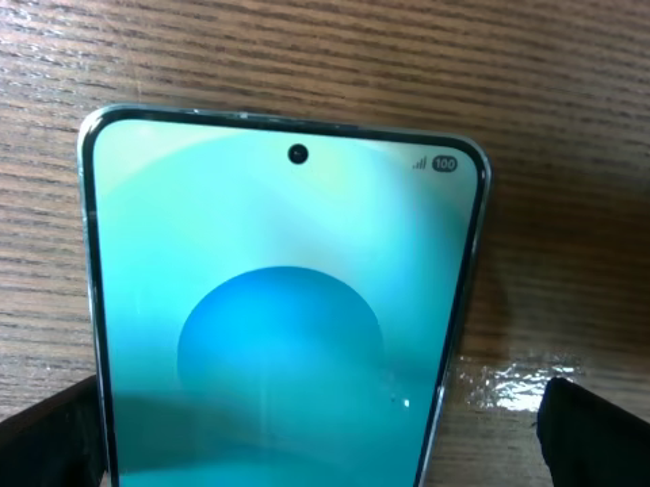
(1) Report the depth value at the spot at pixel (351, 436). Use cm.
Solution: 10.0 cm.
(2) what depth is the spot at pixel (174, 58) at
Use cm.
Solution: 7.7 cm.
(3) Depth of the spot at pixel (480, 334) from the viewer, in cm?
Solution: 10.0 cm.
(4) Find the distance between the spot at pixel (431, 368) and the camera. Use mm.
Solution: 97 mm.
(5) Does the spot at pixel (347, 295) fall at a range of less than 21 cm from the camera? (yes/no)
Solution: Yes.
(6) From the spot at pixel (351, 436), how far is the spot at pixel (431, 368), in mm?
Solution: 24 mm.
